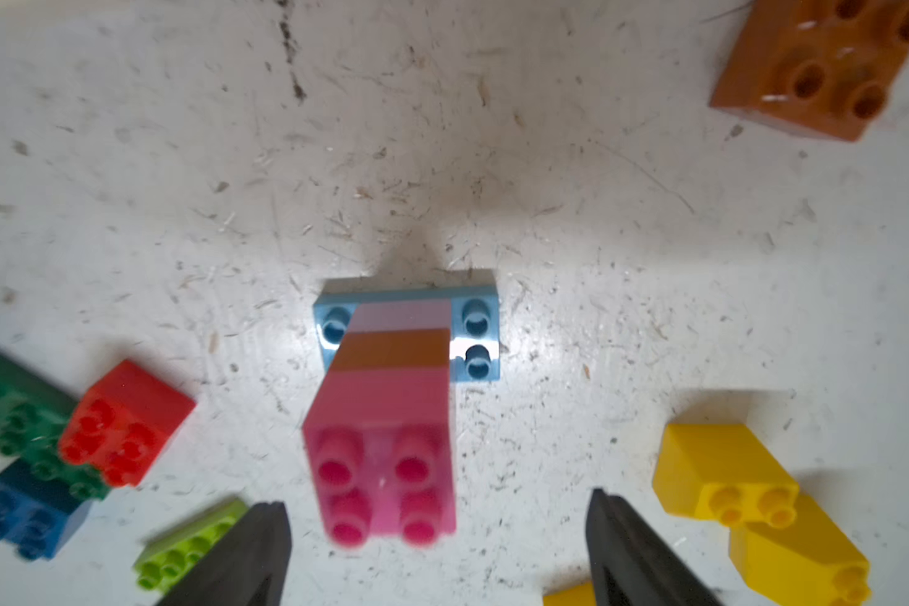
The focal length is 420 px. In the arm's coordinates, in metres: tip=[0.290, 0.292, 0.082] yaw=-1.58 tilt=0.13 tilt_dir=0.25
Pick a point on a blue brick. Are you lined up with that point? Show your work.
Blue brick: at (32, 514)
Where the gripper would land: (432, 528)
Offset right in the picture ≈ -0.163 m
Offset up in the picture ≈ -0.057 m, after correcting for the viewing angle (in raw pixels, the point is above the landing spot)
Picture right, in the arm's axes = (cos(yaw), sin(yaw)) = (cos(-1.58), sin(-1.58)) = (-0.009, -1.000)
Picture up, in the arm's axes = (-sin(yaw), cos(yaw)) = (1.000, -0.009)
Move = offset right × picture right + offset up × picture up = -0.163 × (-0.009, -1.000) + (-0.057) × (1.000, -0.009) = (-0.056, 0.164) m
New position = tip + move = (0.290, 0.292) + (-0.056, 0.164) = (0.234, 0.456) m
Length of the move = √((-0.056)² + 0.164²) = 0.173 m
Lined up (within 0.02 m)? 0.173 ≥ 0.02, so no
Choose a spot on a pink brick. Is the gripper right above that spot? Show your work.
Pink brick: at (378, 418)
Where the gripper would land: (432, 528)
Offset right in the picture ≈ -0.011 m
Offset up in the picture ≈ 0.027 m
Picture right, in the arm's axes = (cos(yaw), sin(yaw)) = (cos(-1.58), sin(-1.58)) = (-0.009, -1.000)
Picture up, in the arm's axes = (-sin(yaw), cos(yaw)) = (1.000, -0.009)
Move = offset right × picture right + offset up × picture up = -0.011 × (-0.009, -1.000) + 0.027 × (1.000, -0.009) = (0.027, 0.011) m
New position = tip + move = (0.290, 0.292) + (0.027, 0.011) = (0.317, 0.303) m
Length of the move = √(0.027² + 0.011²) = 0.029 m
Lined up (within 0.02 m)? 0.029 ≥ 0.02, so no
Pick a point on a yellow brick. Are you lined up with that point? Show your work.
Yellow brick: at (720, 480)
Where the gripper would land: (432, 528)
Offset right in the picture ≈ 0.096 m
Offset up in the picture ≈ -0.023 m, after correcting for the viewing angle (in raw pixels, the point is above the landing spot)
Picture right, in the arm's axes = (cos(yaw), sin(yaw)) = (cos(-1.58), sin(-1.58)) = (-0.009, -1.000)
Picture up, in the arm's axes = (-sin(yaw), cos(yaw)) = (1.000, -0.009)
Move = offset right × picture right + offset up × picture up = 0.096 × (-0.009, -1.000) + (-0.023) × (1.000, -0.009) = (-0.024, -0.096) m
New position = tip + move = (0.290, 0.292) + (-0.024, -0.096) = (0.266, 0.196) m
Length of the move = √((-0.024)² + (-0.096)²) = 0.099 m
Lined up (within 0.02 m)? 0.099 ≥ 0.02, so no
